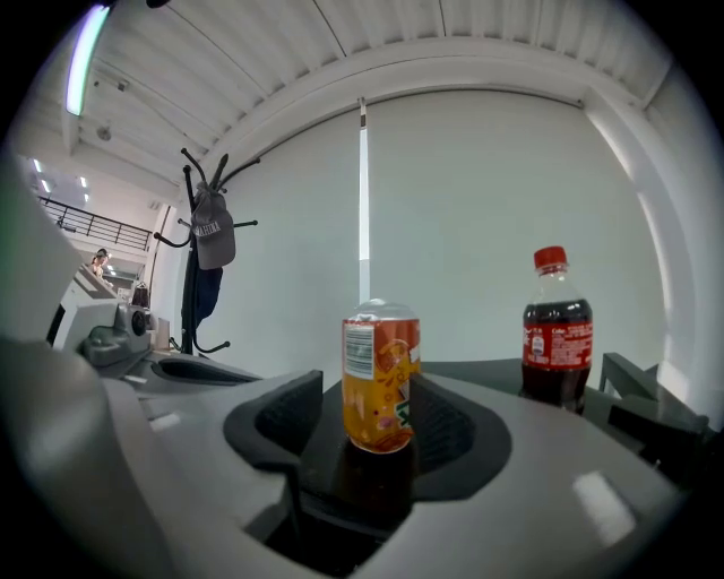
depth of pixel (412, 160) Estimated at 67.1 cm.
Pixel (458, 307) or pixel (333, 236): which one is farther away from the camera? Pixel (333, 236).
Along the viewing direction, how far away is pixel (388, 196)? Estimated at 68.9 cm.
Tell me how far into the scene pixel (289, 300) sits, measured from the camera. Roughly 79.9 cm from the viewpoint.
